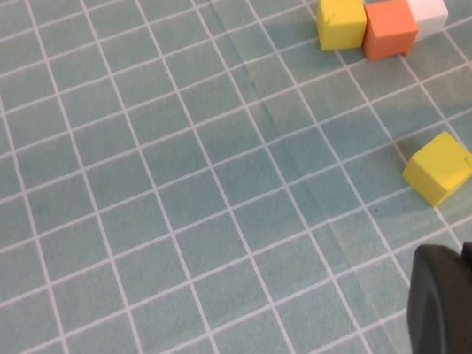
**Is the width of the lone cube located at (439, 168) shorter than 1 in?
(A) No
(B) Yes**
A

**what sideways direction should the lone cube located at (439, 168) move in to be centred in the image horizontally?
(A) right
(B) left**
B

